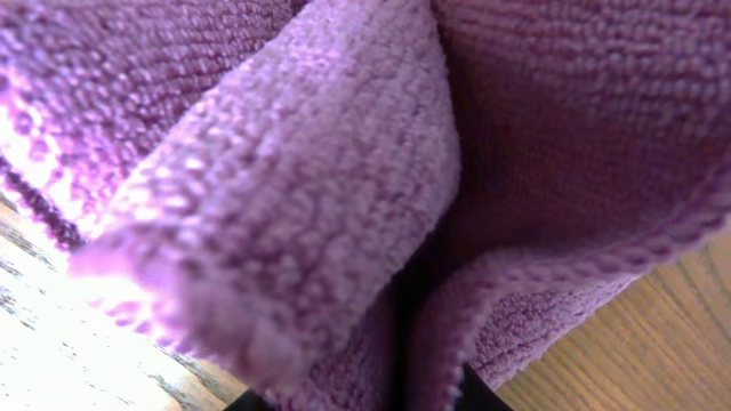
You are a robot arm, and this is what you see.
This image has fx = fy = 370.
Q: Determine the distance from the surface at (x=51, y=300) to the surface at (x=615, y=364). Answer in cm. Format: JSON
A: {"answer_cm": 26.2}
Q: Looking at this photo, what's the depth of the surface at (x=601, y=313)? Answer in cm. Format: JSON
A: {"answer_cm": 18.9}
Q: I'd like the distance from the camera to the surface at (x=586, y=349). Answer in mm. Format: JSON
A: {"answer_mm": 190}
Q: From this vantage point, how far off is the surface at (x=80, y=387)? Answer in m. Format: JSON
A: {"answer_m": 0.144}
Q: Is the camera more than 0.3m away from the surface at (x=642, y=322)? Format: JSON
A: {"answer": false}
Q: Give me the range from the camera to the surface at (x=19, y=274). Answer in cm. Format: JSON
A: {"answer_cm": 13.5}
